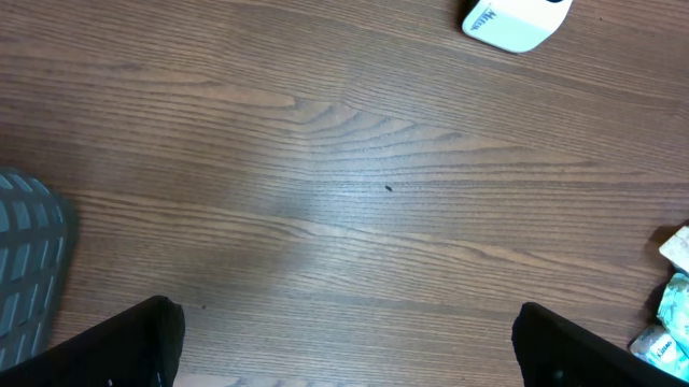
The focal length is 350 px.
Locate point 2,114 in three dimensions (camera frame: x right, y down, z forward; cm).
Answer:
(-30.3, -7.1, 30.6)

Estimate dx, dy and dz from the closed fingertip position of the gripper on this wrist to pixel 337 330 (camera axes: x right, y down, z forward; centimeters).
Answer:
(-0.9, 10.7, 26.6)

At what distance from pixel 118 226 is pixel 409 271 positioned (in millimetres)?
290

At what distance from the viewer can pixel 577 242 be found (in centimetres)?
42.0

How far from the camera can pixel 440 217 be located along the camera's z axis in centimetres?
38.5

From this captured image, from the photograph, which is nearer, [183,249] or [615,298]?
[183,249]

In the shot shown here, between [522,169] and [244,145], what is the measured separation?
1.024ft

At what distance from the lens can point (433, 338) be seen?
382 millimetres

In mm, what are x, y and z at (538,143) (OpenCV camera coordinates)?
(227, -61, 410)

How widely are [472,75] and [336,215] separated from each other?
22.1 centimetres

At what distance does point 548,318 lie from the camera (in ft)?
0.270

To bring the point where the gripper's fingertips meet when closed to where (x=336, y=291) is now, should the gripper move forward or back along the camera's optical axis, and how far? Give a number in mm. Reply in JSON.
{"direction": "forward", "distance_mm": 266}

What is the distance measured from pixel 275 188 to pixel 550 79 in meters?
0.348

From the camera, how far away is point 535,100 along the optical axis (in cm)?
41.0

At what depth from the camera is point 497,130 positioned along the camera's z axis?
0.400 m

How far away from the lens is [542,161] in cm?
41.1

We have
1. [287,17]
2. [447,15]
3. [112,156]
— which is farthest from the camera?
[447,15]

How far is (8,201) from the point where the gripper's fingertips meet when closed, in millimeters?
259

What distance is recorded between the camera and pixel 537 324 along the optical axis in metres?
0.086

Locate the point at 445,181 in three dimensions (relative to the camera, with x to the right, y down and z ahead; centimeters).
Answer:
(10.9, -1.5, 38.6)

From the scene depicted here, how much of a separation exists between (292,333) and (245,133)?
0.206m

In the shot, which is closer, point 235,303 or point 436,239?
point 235,303

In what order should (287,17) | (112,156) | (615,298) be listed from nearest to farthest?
(112,156) < (287,17) < (615,298)

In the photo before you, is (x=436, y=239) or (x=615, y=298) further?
(x=615, y=298)

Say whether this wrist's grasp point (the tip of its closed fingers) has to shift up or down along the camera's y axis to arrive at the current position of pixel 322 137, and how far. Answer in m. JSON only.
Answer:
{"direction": "up", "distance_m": 0.093}

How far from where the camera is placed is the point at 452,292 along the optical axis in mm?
387

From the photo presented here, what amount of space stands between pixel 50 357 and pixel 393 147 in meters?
0.340
